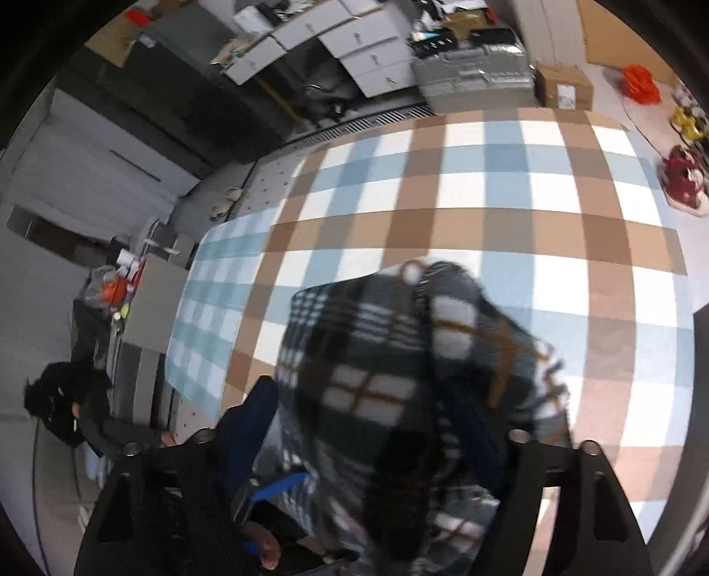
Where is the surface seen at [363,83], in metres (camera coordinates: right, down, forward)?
(0.007, -1.082, 1.001)

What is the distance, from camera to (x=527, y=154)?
0.286 metres

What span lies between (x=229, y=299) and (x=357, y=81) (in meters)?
1.183

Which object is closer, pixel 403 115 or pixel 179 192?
pixel 403 115

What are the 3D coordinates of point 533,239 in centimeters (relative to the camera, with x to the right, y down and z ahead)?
(19.0, -7.4, 25.3)

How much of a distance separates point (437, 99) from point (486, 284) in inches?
38.20

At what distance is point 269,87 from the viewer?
44.94 inches

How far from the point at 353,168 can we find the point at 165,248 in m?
1.337

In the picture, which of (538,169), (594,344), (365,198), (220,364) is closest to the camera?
(594,344)

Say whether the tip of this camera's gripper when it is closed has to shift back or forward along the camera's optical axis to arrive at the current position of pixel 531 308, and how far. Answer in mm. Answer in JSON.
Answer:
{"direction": "forward", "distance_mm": 105}

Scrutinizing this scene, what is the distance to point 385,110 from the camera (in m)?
1.102

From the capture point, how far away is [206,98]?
3.507 feet

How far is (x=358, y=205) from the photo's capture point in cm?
40.2

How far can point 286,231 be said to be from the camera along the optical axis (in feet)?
1.544

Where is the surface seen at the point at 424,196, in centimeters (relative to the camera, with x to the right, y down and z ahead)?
(8.6, -15.0, 34.6)

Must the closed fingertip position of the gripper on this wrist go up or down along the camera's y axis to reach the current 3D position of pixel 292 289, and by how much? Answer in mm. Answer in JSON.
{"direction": "up", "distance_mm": 61}

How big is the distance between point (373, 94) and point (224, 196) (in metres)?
1.231

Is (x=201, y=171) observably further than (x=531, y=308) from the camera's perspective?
Yes

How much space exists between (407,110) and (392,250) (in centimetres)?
109.7

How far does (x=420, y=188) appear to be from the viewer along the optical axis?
35.5 cm

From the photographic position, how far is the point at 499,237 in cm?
27.5

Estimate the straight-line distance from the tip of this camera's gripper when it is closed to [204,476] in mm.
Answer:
87

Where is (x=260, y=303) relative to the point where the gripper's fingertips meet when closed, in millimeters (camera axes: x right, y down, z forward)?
(-171, -40, 311)

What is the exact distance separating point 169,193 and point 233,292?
251.8cm

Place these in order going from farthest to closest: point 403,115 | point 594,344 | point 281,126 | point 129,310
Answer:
point 281,126 → point 403,115 → point 129,310 → point 594,344

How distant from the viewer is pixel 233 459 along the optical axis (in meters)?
0.068

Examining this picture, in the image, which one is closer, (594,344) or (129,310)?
(594,344)
